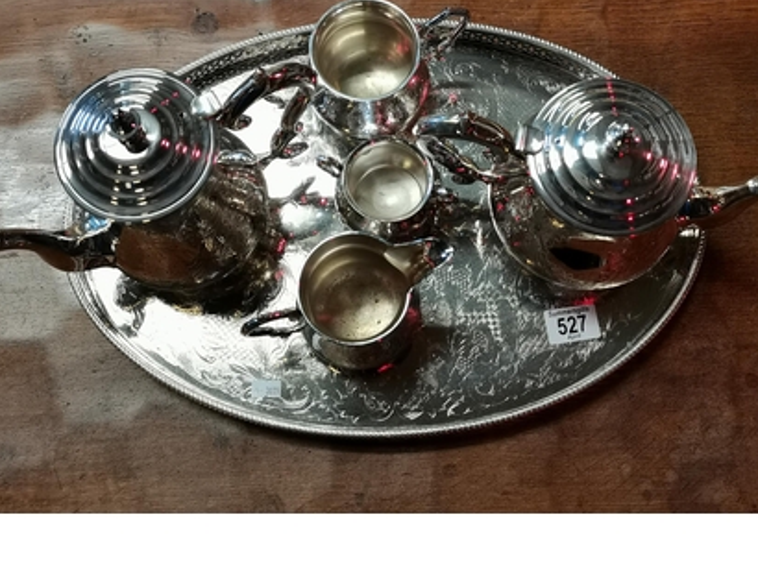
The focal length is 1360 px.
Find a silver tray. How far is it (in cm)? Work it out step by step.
Position in the image: (459, 298)
Edge pixels: (98, 326), (703, 237)
Apparent span = √((703 - 98)² + (326 - 237)²) = 612 px
Real span ≈ 42.7 cm
Distance = focal length · real span / apparent span = 1360 · 42.7 / 612 = 94.9 cm
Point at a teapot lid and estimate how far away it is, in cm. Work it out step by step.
Position in the image: (611, 156)
Edge pixels: (524, 126), (692, 185)
Apparent span = √((692 - 524)² + (185 - 126)²) = 178 px
Real span ≈ 11.2 cm
Distance = focal length · real span / apparent span = 1360 · 11.2 / 178 = 85.6 cm
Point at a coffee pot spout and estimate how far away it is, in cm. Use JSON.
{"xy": [39, 244], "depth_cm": 87.3}
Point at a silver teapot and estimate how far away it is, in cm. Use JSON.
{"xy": [596, 181], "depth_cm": 84.3}
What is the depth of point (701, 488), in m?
0.926
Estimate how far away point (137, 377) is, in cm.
95.2
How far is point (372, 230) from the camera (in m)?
0.931
